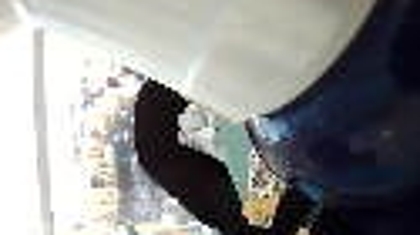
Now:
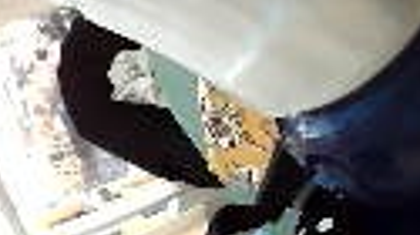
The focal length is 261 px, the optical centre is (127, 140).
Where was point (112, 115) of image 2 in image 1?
[170, 155]
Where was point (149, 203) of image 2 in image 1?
out of view
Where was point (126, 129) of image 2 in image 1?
[180, 168]
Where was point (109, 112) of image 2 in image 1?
[168, 152]
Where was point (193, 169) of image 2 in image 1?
[227, 222]
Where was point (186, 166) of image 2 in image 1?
[222, 218]
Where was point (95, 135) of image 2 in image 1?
[151, 168]
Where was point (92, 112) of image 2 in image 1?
[154, 147]
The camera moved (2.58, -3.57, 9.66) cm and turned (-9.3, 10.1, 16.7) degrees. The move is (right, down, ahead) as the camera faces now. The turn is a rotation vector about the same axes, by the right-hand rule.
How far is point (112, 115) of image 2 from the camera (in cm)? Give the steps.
In image 1: (170, 155)
Lens distortion: small
With the camera's turn undone = (170, 155) rotated by (9.3, -10.1, -16.7) degrees = (121, 107)
Shift in x = 121 − 112 = 9 px, too small to triangulate
Depth ≈ 74.7 cm
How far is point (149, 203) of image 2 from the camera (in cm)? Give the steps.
In image 1: out of view, so can't triangulate
Depth ≈ 174.4 cm
